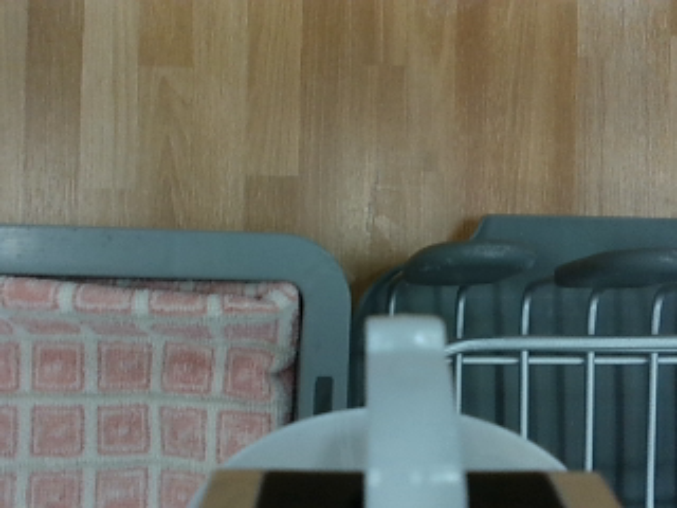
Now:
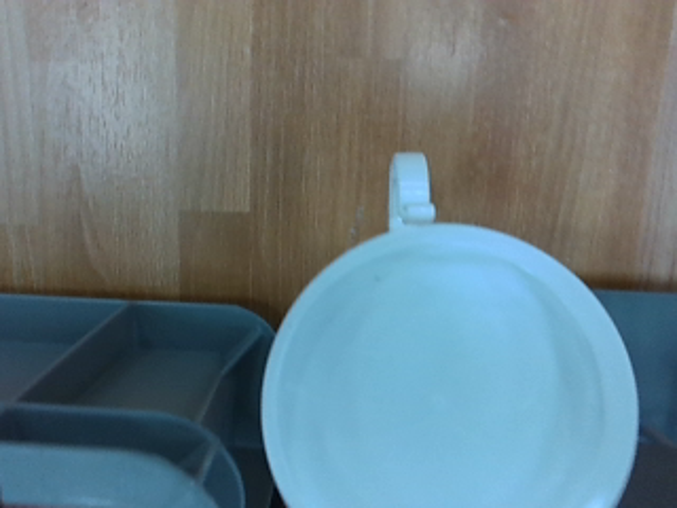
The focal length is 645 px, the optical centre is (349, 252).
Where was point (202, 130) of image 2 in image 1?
[264, 115]
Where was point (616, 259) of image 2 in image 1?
[560, 203]
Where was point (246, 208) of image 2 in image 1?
[295, 173]
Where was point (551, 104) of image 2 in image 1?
[506, 96]
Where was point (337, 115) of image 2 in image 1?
[361, 104]
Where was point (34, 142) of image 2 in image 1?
[137, 126]
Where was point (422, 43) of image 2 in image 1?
[417, 55]
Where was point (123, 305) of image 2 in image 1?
hidden
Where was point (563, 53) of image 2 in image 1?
[511, 62]
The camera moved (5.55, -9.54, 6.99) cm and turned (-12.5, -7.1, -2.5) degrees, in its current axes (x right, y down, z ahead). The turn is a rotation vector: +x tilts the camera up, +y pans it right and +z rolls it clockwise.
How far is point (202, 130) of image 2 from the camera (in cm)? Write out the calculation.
Same point in image 1: (264, 115)
Lens distortion: small
Without the rotation = (264, 115) rotated by (12.5, 7.1, 2.5) degrees = (351, -42)
Disparity in y = -42 - 130 = -172 px
Pixels from centre = -42 - 252 = -294 px
Depth = (focal length * move down - pixels from centre * move ahead) / disparity = (645 * (-9.54) - (-294) * 6.99) / (-172) = (-6153.3 - (-2055.06)) / (-172) = -4098.24 / (-172) = 23.8 cm
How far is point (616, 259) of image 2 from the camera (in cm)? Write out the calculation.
Same point in image 1: (560, 203)
Lens distortion: small
Without the rotation = (560, 203) rotated by (12.5, 7.1, 2.5) degrees = (669, 62)
Disparity in y = 62 - 259 = -197 px
Pixels from centre = 62 - 252 = -190 px
Depth = (focal length * move down - pixels from centre * move ahead) / disparity = (645 * (-9.54) - (-190) * 6.99) / (-197) = (-6153.3 - (-1328.1)) / (-197) = -4825.2 / (-197) = 24.5 cm
